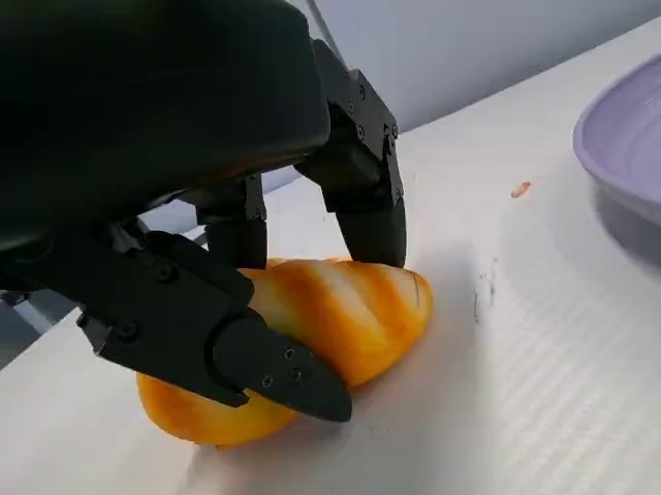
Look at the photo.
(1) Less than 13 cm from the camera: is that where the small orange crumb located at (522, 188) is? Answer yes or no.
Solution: no
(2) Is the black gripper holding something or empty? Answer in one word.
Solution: Holding
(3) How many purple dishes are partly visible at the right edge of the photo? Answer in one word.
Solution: One
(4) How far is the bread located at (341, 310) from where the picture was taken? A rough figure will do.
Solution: 13 cm
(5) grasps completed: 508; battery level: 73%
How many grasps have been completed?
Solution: 508 grasps have been completed.
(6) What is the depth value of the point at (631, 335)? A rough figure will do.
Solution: 11 cm
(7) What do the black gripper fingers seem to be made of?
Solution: They seem to be made of hard black plastic or metal parts held with screws.
